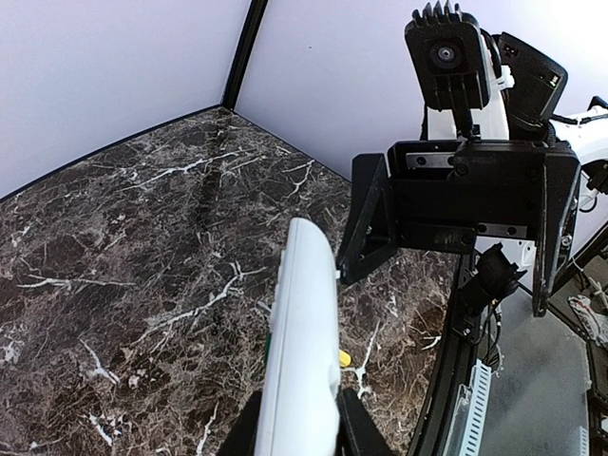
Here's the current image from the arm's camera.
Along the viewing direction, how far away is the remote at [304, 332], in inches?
3 in.
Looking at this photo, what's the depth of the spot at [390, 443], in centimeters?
6 cm.
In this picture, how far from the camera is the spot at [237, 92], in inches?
34 in.
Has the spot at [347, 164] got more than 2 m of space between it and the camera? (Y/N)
N.
